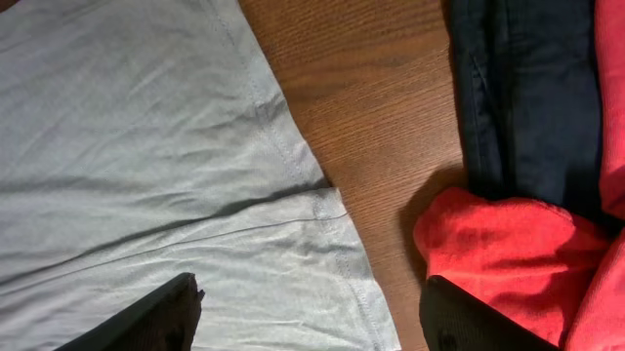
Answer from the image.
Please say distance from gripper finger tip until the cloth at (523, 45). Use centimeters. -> about 16.5 centimeters
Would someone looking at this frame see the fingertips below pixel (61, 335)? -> no
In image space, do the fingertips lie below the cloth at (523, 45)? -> yes
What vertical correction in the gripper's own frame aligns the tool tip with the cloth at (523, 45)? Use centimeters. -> 6.5 centimeters up
